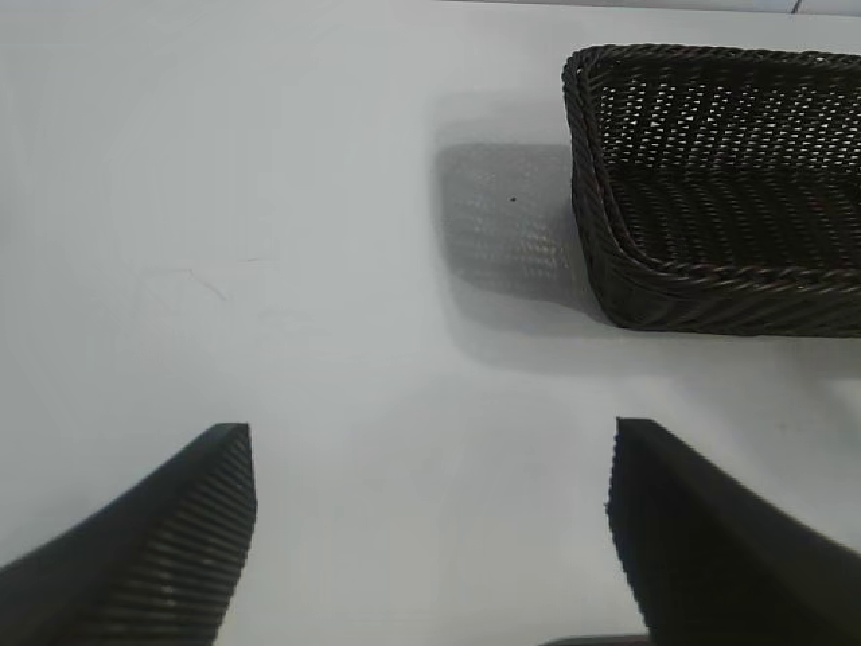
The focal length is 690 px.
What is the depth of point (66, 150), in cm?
49.5
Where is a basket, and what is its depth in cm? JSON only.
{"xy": [716, 185], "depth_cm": 50.9}
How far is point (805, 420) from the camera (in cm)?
41.3
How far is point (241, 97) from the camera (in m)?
0.548
